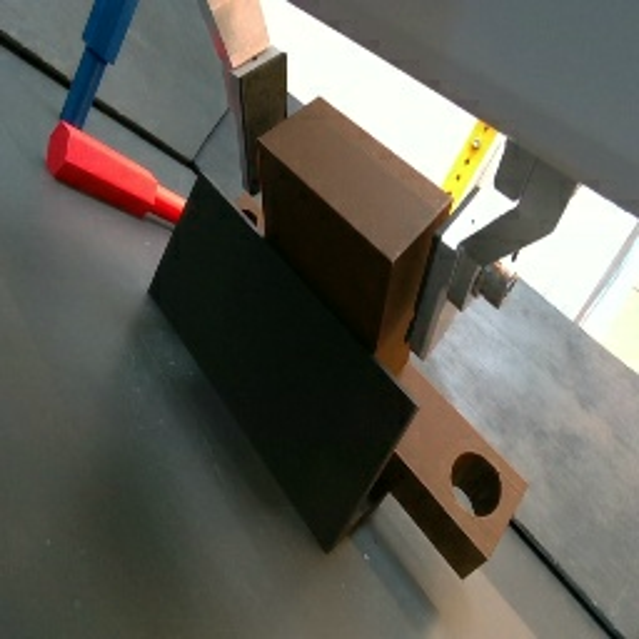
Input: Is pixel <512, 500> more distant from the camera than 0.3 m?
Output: No
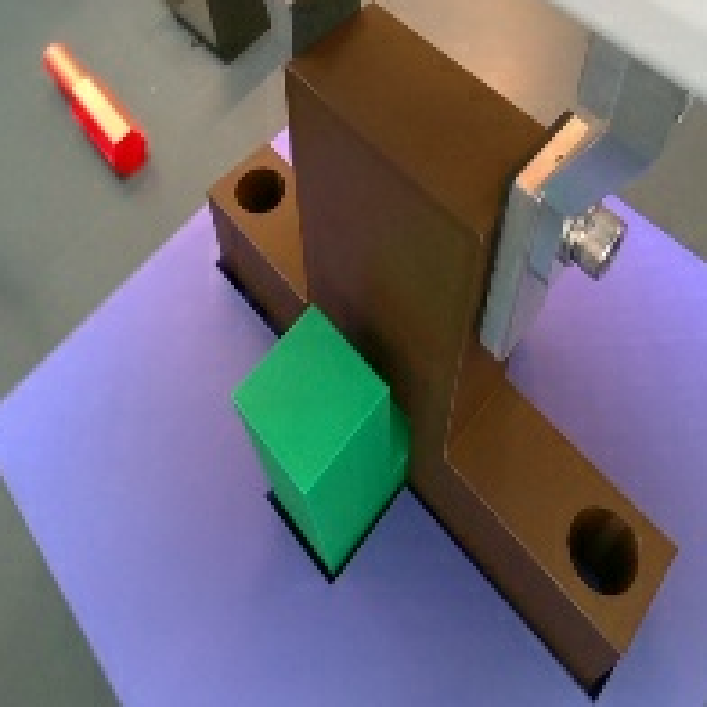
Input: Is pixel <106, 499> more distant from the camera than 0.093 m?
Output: Yes
